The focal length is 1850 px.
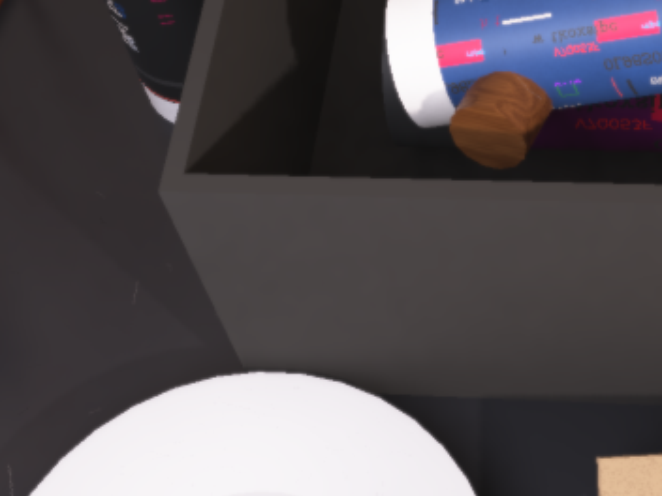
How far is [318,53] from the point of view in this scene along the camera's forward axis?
0.665 m

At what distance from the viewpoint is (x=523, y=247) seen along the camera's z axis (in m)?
0.517

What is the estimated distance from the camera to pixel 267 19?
599 mm

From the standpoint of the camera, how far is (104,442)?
0.600m
